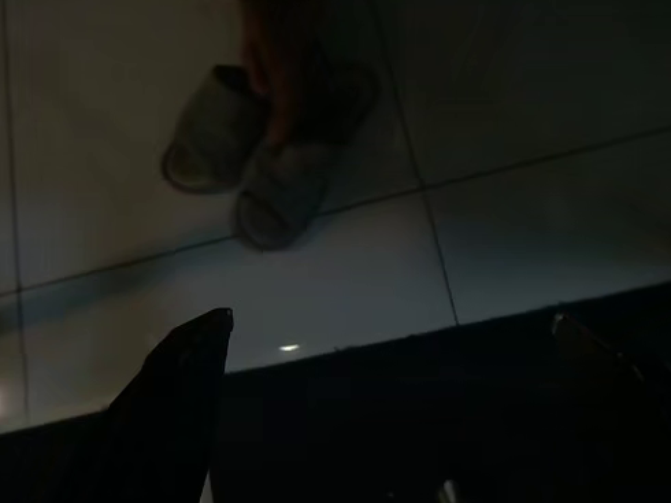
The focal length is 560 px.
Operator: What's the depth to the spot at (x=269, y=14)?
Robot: Roughly 38.9 cm.
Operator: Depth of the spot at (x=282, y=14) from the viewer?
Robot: About 39.5 cm from the camera.
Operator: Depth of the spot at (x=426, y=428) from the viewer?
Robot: Maybe 38.5 cm.
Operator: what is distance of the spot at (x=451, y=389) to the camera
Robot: Roughly 38.8 cm.
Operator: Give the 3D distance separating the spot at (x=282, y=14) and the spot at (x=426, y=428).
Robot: My estimate is 30.7 cm.
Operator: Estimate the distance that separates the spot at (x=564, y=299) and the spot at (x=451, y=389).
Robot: approx 10.4 cm
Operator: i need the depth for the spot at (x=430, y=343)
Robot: 40.0 cm from the camera.
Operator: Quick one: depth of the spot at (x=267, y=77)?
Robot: The camera is 40.6 cm from the spot at (x=267, y=77).
